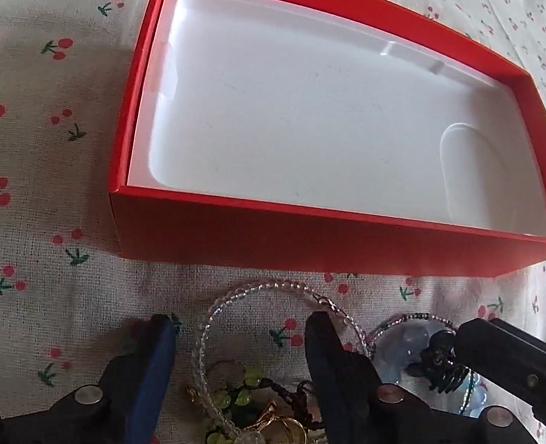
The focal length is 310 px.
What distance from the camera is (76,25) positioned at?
12.6 cm

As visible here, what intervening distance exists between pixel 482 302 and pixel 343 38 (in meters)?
0.14

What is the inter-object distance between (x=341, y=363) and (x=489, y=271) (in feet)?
0.35

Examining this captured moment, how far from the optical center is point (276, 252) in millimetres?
110

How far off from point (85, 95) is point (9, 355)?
0.10 meters

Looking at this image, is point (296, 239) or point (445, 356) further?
point (445, 356)

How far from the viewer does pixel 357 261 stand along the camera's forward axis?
124 millimetres

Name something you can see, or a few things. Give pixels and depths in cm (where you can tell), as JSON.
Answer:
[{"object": "clear bead bracelet", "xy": [259, 288]}, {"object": "open red box", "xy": [345, 245], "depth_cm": 10.5}]

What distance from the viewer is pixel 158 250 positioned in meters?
0.11

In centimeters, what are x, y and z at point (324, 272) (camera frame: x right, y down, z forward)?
(2.0, 1.9, 14.0)

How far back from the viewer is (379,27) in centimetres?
13.3

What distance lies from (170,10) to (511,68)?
159 millimetres

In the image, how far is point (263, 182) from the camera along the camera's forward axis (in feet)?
0.34

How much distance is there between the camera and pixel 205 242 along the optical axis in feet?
0.33

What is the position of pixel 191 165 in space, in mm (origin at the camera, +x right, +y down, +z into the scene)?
(-22, -15, 96)

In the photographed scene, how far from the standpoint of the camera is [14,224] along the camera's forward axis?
3.97 inches

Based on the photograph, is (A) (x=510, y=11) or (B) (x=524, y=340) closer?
(B) (x=524, y=340)

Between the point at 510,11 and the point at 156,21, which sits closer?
the point at 156,21
